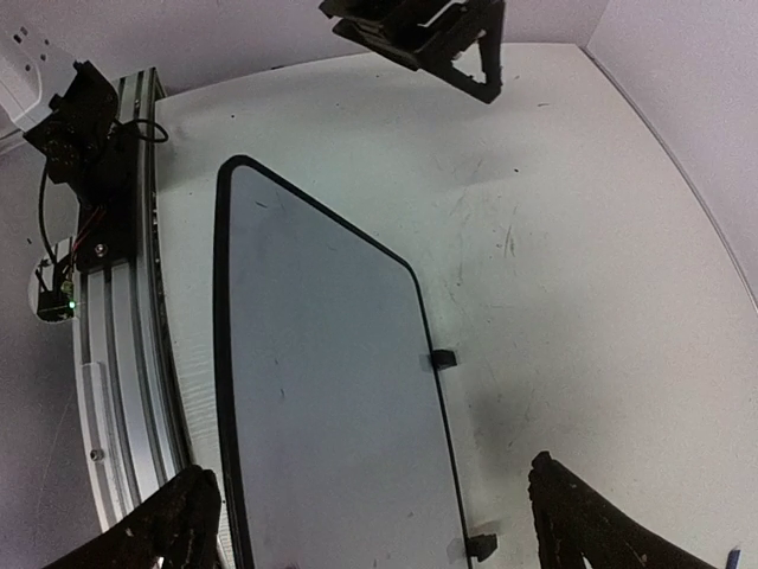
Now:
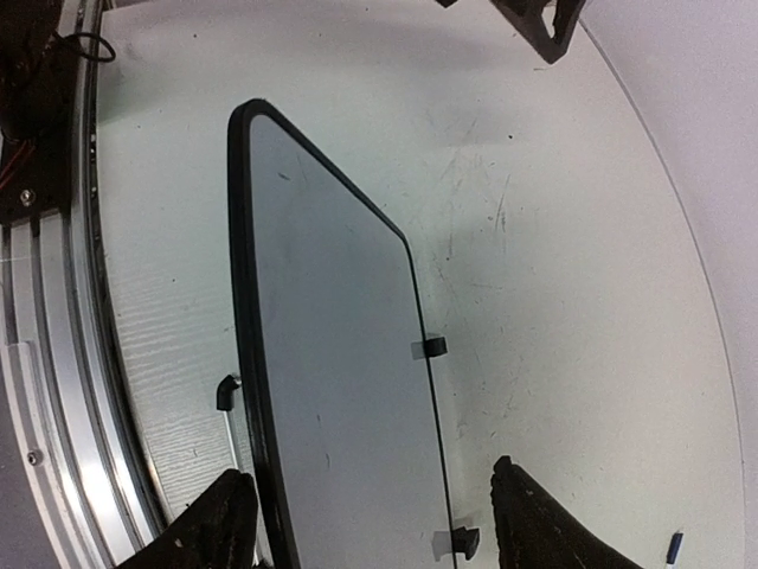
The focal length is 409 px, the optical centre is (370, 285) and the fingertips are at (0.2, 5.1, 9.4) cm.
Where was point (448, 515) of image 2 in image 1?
[460, 517]
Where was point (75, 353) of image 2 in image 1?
[137, 373]
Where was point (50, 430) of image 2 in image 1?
[112, 434]
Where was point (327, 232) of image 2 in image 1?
[305, 247]
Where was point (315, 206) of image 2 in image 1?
[293, 228]
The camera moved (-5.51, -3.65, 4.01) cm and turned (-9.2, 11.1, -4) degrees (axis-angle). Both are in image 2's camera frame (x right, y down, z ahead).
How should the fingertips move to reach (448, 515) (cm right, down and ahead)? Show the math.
Same point in image 1: (460, 517)
Lens distortion: large, but it mostly cancels out here
With the camera's turn undone = (460, 517) rotated by (9.2, -11.1, 4) degrees = (363, 436)
Parallax in x = 363 - 448 = -85 px
Pixels from centre = 363 - 370 = -7 px
Depth = (focal length * move right - pixels from centre * move ahead) / parallax = (409 * (-5.51) - (-7) * 4.01) / (-85) = (-2253.59 - (-28.07)) / (-85) = -2225.52 / (-85) = 26.2 cm
Right of the camera ≈ 5.7 cm
Down from the camera ≈ 16.7 cm
From the fingertips = (right, down, depth) - fingertips = (5.7, 16.7, 26.2) - (0.2, 5.1, 9.4) = (5.5, 11.6, 16.8) cm
Between the fingers? no
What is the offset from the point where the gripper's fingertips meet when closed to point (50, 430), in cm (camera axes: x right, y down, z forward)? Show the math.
Same point in image 1: (112, 434)
Lens distortion: too large to triangulate
Depth ≈ 21.5 cm
Right of the camera ≈ -22.7 cm
Down from the camera ≈ 10.3 cm
From the fingertips = (right, down, depth) - fingertips = (-22.7, 10.3, 21.5) - (0.2, 5.1, 9.4) = (-22.9, 5.2, 12.1) cm
Between the fingers? no
